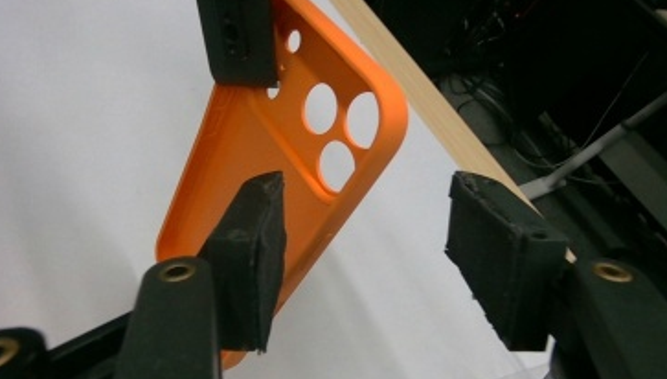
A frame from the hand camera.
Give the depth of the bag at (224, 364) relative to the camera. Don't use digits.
No bag in this image
The point at (291, 17) — depth? Don't use digits.
Thirteen centimetres
